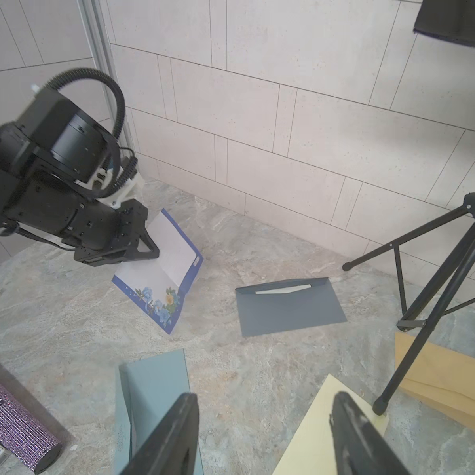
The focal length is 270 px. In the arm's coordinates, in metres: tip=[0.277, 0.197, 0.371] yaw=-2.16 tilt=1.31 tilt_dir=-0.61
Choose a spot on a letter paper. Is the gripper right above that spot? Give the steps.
Letter paper: at (162, 275)
Where the gripper would land: below the image
Error right in the image: about -0.137 m
Error up in the image: about 0.230 m
Image right, in the arm's axes = (cos(yaw), sin(yaw)) = (cos(-2.16), sin(-2.16)) = (-0.556, -0.831)
Image up, in the arm's axes = (-sin(yaw), cos(yaw)) = (0.831, -0.556)
Move = error right * image right + error up * image up = -0.137 * (-0.556, -0.831) + 0.230 * (0.831, -0.556) = (0.267, -0.014) m
Target = tip + move = (0.277, 0.197) + (0.267, -0.014) = (0.544, 0.183) m
Distance to move = sqrt(0.267^2 + (-0.014)^2) = 0.267 m
Lined up (within 0.02 m)? 0.267 >= 0.02, so no
